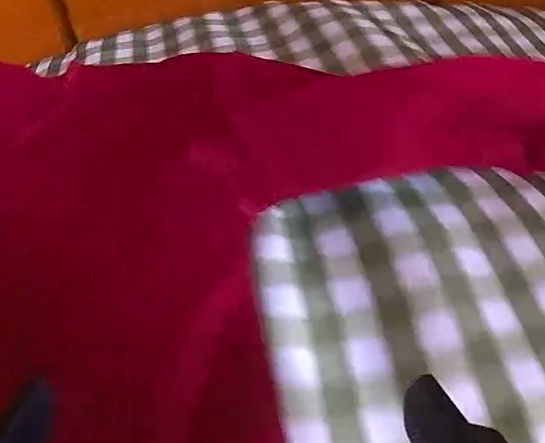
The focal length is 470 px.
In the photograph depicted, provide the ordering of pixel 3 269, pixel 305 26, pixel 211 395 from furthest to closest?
pixel 305 26 → pixel 3 269 → pixel 211 395

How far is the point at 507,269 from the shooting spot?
202mm

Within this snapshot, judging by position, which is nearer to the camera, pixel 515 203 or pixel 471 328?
pixel 471 328

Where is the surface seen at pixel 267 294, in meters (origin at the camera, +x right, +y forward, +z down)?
(-0.002, 0.203, 0.032)

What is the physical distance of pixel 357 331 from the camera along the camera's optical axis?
0.19 meters

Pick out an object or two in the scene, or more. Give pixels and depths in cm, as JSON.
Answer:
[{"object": "red garment", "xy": [75, 265], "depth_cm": 21.3}]

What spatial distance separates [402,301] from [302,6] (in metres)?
0.31

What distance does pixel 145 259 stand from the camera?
0.21 m

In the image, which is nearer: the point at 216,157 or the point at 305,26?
the point at 216,157

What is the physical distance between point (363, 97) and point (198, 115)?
0.10 metres

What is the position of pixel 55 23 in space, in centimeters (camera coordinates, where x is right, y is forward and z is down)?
(-22.4, 42.1, -21.7)

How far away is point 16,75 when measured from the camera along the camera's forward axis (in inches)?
12.74

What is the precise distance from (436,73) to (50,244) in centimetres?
23.5

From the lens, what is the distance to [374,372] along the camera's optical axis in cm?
17.6

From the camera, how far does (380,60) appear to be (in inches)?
13.48

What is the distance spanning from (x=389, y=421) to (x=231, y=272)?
0.307ft

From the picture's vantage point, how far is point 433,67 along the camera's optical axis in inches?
9.82

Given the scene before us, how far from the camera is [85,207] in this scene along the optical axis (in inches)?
9.38
